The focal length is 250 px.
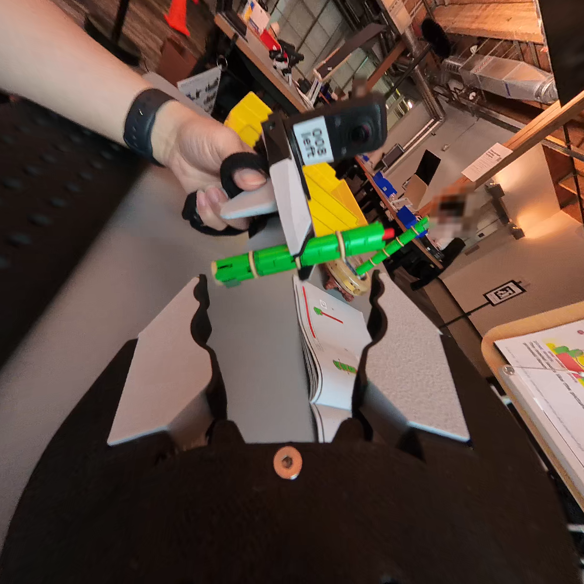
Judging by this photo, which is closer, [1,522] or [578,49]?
[1,522]

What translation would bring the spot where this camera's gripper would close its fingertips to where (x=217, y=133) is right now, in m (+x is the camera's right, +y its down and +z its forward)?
(-0.058, -0.114, 0.043)

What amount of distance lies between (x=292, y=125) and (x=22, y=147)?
0.21 m

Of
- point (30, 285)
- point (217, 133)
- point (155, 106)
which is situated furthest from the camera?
point (155, 106)

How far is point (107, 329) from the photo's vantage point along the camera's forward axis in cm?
17.0

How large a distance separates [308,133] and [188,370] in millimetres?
232

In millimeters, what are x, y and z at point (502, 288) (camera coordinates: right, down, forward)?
(2292, -35, 2674)

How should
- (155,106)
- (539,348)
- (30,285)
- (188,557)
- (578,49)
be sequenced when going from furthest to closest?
(578,49) > (539,348) > (155,106) > (30,285) > (188,557)

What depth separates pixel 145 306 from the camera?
19.7cm

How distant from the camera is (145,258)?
0.22 metres

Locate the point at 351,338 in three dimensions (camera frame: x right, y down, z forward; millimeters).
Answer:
(93, 74, 387)

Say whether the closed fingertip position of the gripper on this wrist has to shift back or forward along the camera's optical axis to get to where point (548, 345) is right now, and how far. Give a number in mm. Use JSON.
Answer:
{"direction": "forward", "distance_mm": 203}

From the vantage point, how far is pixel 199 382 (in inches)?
2.80

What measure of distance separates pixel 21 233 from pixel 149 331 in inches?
5.39

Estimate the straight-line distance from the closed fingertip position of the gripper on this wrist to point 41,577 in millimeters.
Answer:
134

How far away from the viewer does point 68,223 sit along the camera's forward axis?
0.565 ft

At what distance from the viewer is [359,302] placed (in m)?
0.51

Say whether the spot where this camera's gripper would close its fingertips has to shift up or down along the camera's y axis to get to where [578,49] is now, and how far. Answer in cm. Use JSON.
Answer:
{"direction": "up", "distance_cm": 209.8}

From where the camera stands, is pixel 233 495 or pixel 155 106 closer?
pixel 233 495

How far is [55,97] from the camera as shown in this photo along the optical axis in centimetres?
21.3

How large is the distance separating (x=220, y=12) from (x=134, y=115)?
1.72 meters

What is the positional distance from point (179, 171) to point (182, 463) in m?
0.25

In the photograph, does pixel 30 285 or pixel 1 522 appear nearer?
pixel 1 522

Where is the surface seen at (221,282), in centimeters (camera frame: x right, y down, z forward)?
(-4.2, -0.6, 14.6)

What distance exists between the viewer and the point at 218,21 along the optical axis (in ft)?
3.70

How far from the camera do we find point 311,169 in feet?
1.90
